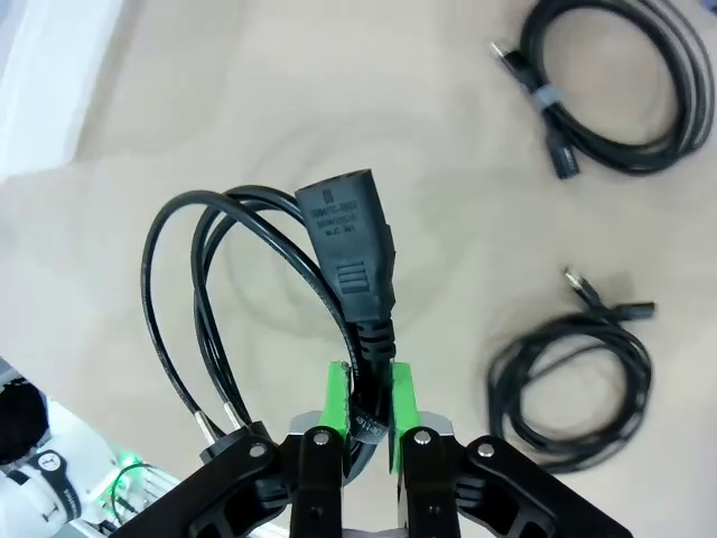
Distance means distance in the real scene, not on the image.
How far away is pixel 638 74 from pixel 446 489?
0.995 feet

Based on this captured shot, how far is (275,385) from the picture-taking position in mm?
318

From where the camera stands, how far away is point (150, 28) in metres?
0.275

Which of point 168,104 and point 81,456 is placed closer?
point 168,104

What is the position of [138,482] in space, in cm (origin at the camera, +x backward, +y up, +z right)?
(-57.0, -35.9, -38.8)

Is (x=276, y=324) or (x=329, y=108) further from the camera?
(x=276, y=324)

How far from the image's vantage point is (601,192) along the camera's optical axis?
0.246 m

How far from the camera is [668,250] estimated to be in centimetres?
24.3

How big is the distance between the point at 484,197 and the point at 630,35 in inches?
7.06

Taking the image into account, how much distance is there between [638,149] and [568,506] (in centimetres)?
24.7

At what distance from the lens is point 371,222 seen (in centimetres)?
11.4

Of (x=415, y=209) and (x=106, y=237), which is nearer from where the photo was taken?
(x=415, y=209)

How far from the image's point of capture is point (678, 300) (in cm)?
24.8

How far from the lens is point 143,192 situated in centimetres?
30.5

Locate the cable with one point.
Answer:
(348, 252)

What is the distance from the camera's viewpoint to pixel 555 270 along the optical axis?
263 millimetres

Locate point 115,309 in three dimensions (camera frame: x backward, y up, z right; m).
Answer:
(-0.334, -0.031, -0.231)

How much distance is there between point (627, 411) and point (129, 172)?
46.0 cm
